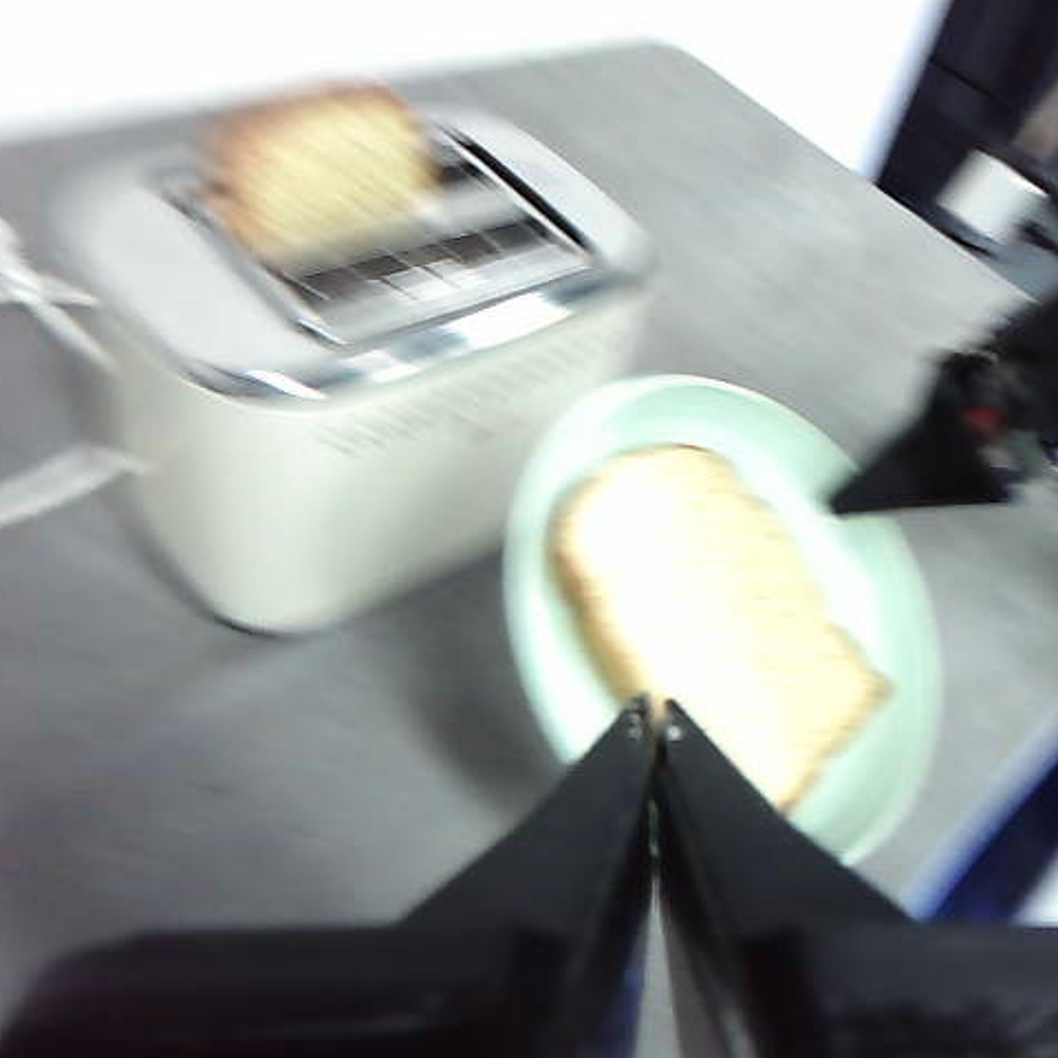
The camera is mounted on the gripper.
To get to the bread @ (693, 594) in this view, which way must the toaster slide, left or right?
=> Right.
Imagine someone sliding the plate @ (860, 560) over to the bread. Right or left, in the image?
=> Left.
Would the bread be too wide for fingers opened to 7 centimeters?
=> Yep.
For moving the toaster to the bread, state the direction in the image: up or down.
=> Down.
